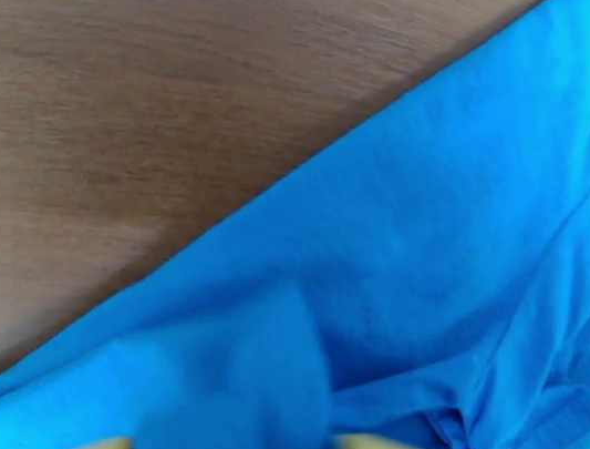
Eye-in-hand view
I need the actual distance from the surface at (x=38, y=258) to the surface at (x=511, y=109), not the on-screen one.
[A] 445 millimetres [B] 165 millimetres [C] 101 millimetres [D] 271 millimetres
B
I need the actual distance from the surface at (x=33, y=377) to the surface at (x=116, y=226), not the on-screen one.
[A] 33 millimetres [B] 11 millimetres [C] 19 millimetres [D] 57 millimetres
D
I need the actual distance from the surface at (x=66, y=218) to the surface at (x=347, y=132), not the on-screen one.
[A] 89 millimetres [B] 163 millimetres
A
What's the camera depth reading for the surface at (x=511, y=109)?
[A] 147 millimetres [B] 316 millimetres
A
What's the range from the camera to the surface at (x=347, y=132)?
[A] 98 millimetres [B] 141 millimetres
B
